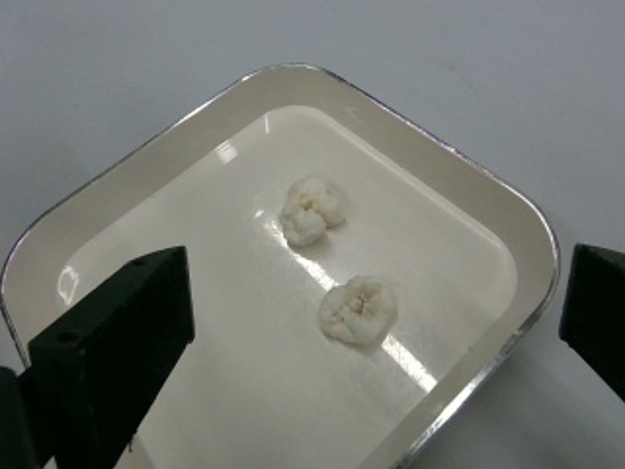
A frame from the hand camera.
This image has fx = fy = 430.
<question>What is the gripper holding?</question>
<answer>The gripper appears to be open and holding nothing.</answer>
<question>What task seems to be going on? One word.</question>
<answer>Picking</answer>
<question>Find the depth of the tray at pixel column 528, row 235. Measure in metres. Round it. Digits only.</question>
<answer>0.13</answer>
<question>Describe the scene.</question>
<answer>A shallow cream tray with a shiny metallic rim sits on a plain pale surface. Two small, lumpy white pieces rest inside it, and light reflects off the tray's glossy bottom. Dark gripper fingers are visible at the left and right edges.</answer>
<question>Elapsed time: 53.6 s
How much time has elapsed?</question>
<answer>The elapsed time is 53.6 s.</answer>
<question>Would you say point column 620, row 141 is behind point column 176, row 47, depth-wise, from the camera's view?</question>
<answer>no</answer>
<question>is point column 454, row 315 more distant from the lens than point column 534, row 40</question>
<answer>no</answer>
